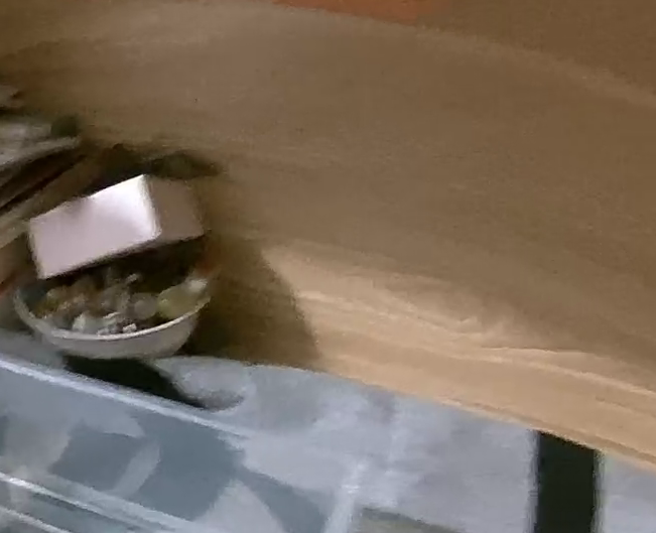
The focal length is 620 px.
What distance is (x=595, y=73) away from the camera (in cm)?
28.3

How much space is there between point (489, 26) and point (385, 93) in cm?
6.6

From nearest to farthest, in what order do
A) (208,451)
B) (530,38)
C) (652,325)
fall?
(208,451)
(530,38)
(652,325)

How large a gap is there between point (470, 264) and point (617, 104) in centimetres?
12.3

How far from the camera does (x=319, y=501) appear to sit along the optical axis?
19.8cm

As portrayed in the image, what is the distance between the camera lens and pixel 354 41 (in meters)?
0.31

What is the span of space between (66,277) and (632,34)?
1.054ft

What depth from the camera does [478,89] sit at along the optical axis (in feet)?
1.00

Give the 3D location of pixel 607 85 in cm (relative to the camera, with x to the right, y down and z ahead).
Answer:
(14.2, -9.8, 28.4)

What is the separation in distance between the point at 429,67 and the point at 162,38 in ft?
0.47

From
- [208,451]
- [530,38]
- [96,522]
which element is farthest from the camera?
[530,38]

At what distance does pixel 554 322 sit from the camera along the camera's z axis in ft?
1.12

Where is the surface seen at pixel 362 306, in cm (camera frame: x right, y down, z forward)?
(2.0, 2.3, 36.7)

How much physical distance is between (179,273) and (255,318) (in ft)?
0.22

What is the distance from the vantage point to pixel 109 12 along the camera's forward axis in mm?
324

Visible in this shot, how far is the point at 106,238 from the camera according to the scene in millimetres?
298

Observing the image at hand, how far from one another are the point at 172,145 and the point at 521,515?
274 mm

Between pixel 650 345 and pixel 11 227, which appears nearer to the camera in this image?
pixel 11 227

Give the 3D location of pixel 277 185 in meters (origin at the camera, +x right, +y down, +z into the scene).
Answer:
(-0.027, -0.046, 0.349)

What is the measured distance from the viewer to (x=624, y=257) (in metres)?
0.32

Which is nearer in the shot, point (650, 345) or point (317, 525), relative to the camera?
point (317, 525)

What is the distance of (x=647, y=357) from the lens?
1.087ft

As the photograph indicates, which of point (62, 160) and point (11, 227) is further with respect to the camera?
point (62, 160)
